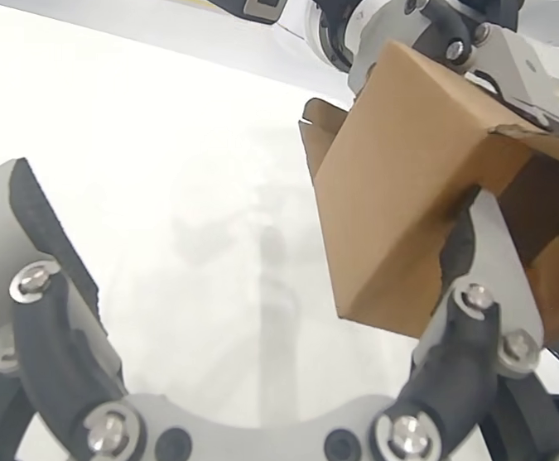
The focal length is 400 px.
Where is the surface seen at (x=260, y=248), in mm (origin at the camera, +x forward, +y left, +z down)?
(351, 17, 15)

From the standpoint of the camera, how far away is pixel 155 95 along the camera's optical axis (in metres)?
0.465

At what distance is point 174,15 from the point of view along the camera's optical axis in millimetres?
2285

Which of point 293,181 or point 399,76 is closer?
point 399,76

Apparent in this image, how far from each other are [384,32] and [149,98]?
339 millimetres

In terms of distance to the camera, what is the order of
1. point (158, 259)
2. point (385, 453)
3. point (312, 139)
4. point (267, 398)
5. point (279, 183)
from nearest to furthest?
point (385, 453)
point (312, 139)
point (267, 398)
point (158, 259)
point (279, 183)

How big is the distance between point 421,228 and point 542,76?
0.086 m

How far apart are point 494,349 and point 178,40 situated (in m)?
2.309

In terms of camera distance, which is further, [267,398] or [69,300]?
[267,398]

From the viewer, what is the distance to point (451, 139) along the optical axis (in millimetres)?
108

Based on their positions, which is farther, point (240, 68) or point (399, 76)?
point (240, 68)

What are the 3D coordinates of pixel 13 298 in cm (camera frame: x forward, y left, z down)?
(7.5, 5.0, 1.3)

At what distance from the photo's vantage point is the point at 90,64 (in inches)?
18.39

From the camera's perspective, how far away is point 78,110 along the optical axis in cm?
39.8

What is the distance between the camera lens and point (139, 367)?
250mm

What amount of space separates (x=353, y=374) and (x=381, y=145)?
0.205 metres

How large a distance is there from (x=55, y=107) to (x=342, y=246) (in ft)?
1.230

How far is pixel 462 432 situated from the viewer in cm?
6.7

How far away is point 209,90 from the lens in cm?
51.5

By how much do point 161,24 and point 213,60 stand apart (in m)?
0.484

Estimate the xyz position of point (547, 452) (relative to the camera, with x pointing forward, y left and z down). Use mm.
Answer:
(72, -46, 38)

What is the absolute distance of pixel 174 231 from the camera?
0.334 metres

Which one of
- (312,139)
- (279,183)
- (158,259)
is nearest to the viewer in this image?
(312,139)
